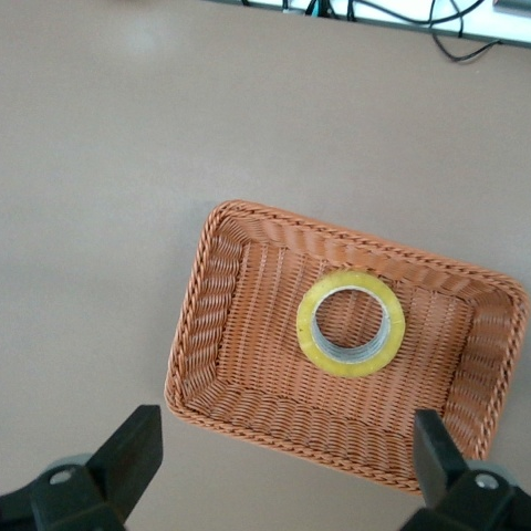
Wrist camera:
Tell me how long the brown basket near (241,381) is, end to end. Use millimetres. ~345 millimetres
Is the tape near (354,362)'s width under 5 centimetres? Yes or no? no
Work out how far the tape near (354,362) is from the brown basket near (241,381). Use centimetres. ~15 centimetres
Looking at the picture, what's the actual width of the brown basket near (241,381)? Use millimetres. ~245 millimetres
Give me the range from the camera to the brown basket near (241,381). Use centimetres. ~51 centimetres
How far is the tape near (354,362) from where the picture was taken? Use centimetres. ~45 centimetres
